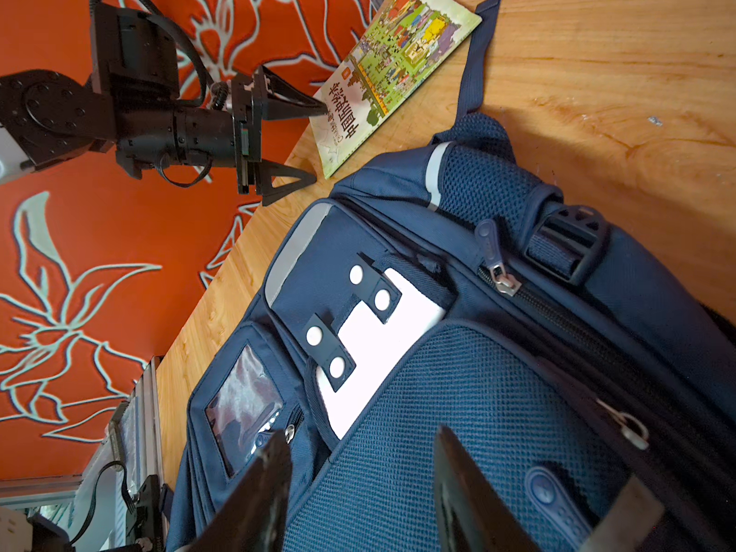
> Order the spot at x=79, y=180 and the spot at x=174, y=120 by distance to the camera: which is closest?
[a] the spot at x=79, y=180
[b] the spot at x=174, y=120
[b] the spot at x=174, y=120
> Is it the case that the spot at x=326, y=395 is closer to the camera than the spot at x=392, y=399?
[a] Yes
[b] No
[b] No
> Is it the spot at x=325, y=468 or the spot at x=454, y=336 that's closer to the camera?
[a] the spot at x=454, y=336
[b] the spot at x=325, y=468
[a] the spot at x=454, y=336
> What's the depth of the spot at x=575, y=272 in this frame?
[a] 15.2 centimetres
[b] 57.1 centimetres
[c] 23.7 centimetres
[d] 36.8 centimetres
[a] 15.2 centimetres
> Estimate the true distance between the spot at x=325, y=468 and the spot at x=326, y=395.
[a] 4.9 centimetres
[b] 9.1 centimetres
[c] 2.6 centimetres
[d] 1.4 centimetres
[a] 4.9 centimetres
